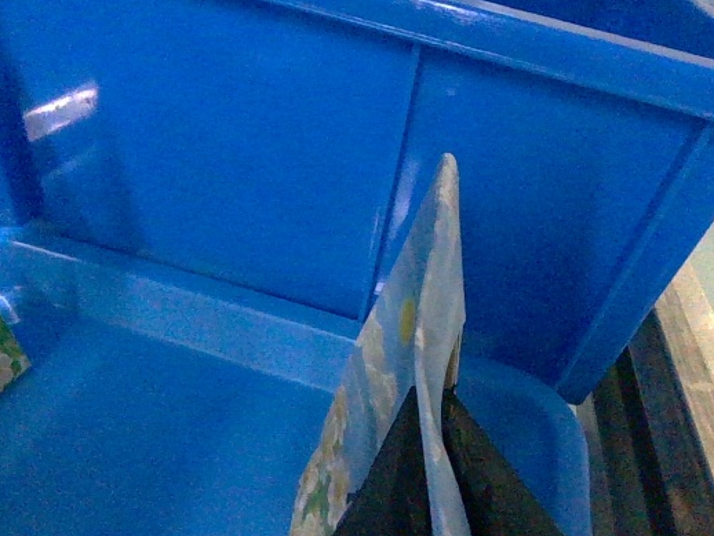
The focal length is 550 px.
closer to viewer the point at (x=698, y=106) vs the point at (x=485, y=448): the point at (x=485, y=448)
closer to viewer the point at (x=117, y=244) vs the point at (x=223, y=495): the point at (x=223, y=495)
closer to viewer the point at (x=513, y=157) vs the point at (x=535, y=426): the point at (x=513, y=157)
